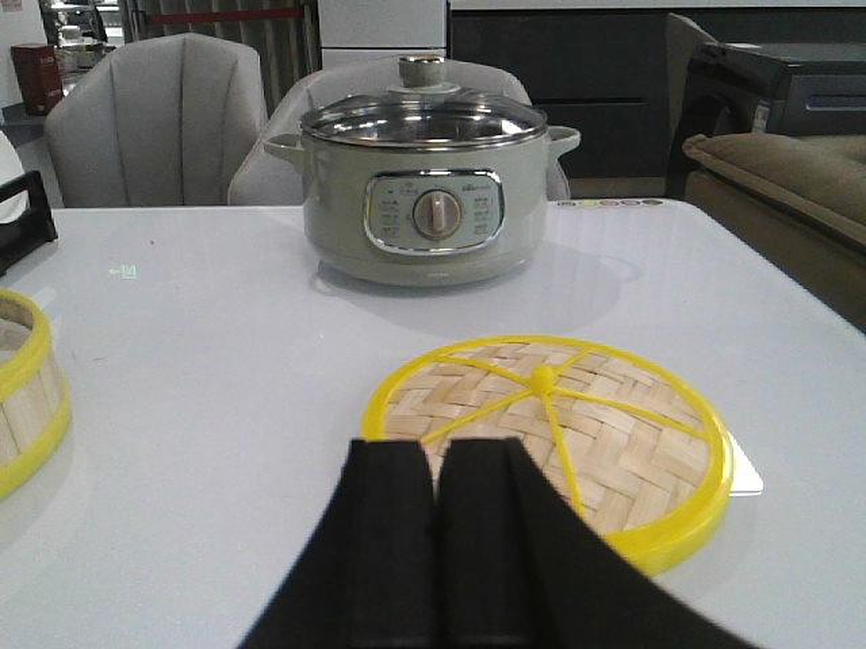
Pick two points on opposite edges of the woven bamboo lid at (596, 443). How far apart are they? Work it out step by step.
True span ≈ 21.3 cm
Edge pixels: (412, 362), (726, 501)
Span in the image = √((726 - 412)² + (501 - 362)²) = 343 px
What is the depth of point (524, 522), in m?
0.089
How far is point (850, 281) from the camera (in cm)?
112.3
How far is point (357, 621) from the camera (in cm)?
7.6
